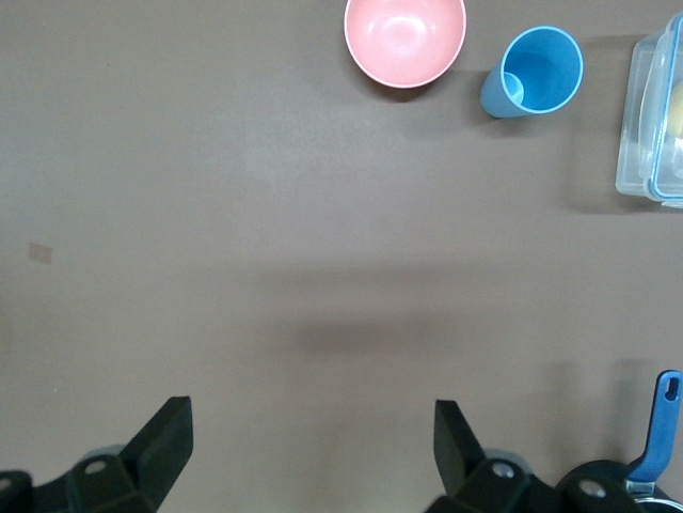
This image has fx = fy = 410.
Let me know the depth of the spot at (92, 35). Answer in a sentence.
It's 50.5 centimetres away.
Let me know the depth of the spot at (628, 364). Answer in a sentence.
It's 57.1 centimetres away.
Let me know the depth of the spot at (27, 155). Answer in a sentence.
It's 52.6 centimetres away.
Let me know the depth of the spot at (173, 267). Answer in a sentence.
It's 54.8 centimetres away.
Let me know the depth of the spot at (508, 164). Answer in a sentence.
It's 52.9 centimetres away.
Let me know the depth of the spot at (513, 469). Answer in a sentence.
It's 10.2 centimetres away.
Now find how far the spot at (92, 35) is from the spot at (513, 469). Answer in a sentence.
I'd say 62.8 centimetres.
